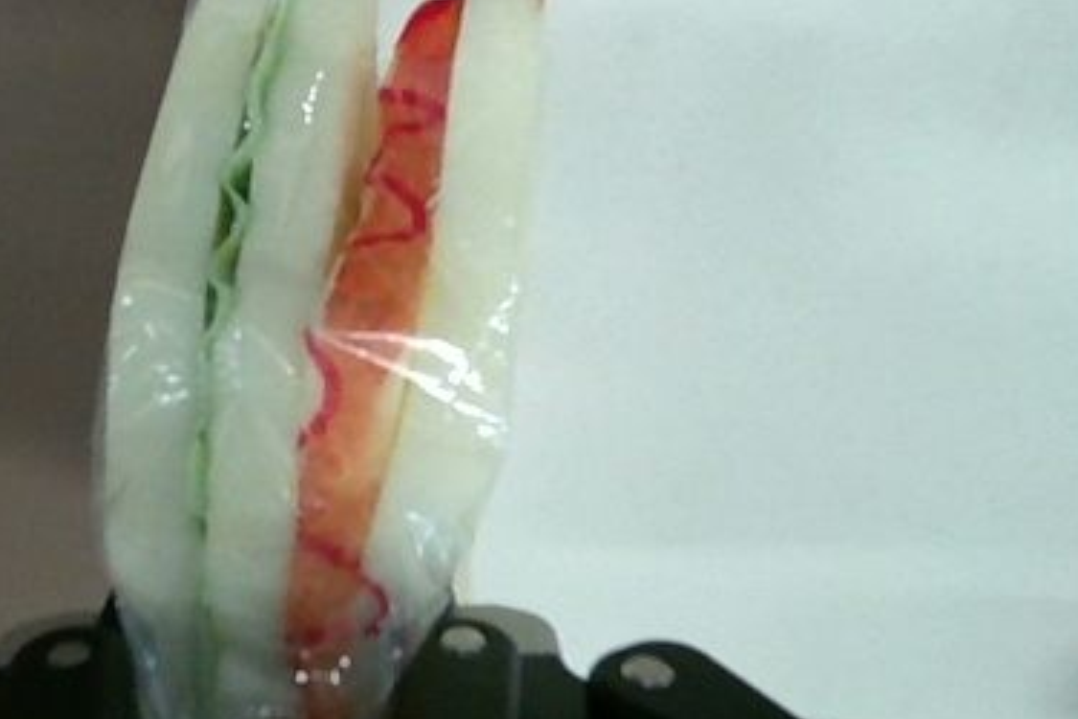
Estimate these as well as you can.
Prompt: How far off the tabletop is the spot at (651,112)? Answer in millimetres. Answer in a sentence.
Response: Measured up from the tabletop, the spot at (651,112) is at 0 mm.

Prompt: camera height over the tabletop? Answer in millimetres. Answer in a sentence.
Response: The lens's height over the tabletop is 279 mm.

